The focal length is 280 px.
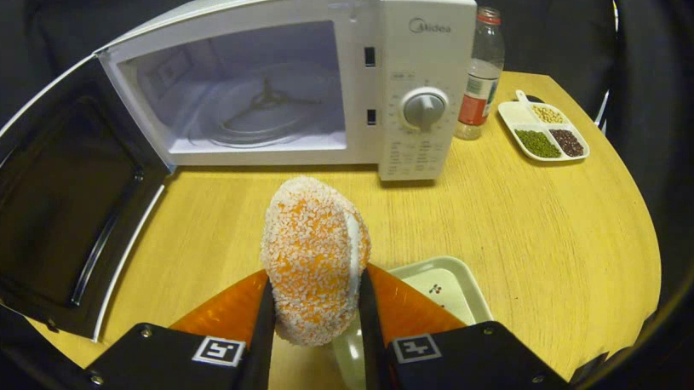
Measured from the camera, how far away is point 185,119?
0.360m

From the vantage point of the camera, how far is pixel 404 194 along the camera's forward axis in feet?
1.099

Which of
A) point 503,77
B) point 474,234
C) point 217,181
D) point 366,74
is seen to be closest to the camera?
point 366,74

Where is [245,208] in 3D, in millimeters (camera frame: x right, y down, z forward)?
(-127, 21, 328)

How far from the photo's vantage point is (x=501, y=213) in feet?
0.997

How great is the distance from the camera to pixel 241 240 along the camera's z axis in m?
0.299

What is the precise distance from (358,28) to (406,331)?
0.232m

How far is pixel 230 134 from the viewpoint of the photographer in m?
0.358

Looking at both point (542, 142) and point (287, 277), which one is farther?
point (542, 142)

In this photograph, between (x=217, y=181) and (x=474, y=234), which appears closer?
(x=474, y=234)

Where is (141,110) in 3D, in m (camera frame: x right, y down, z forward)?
(-0.253, -0.111, 0.252)

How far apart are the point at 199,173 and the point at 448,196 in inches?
13.90

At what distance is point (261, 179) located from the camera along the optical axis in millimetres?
358

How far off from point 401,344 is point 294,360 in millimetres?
205

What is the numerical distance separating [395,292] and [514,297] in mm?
216

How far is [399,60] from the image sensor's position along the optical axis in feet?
0.619

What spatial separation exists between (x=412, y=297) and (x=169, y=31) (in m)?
0.298

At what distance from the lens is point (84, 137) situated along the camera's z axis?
0.185m

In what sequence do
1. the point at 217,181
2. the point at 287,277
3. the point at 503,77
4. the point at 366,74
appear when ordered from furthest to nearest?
the point at 503,77 → the point at 217,181 → the point at 366,74 → the point at 287,277

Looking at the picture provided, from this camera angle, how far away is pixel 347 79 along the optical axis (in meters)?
0.238

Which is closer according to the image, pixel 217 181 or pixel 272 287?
pixel 272 287

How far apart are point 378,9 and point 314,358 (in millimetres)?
351

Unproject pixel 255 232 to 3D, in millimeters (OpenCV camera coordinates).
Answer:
(-105, 52, 306)
